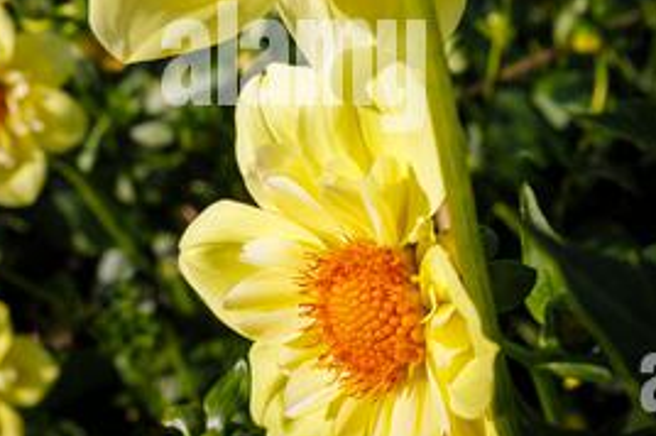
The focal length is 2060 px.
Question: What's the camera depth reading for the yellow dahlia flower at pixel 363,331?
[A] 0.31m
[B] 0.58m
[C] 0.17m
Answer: [A]

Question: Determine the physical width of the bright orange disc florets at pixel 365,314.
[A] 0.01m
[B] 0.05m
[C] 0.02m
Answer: [C]

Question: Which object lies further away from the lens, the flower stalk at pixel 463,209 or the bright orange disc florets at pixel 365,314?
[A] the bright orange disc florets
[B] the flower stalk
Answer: [A]

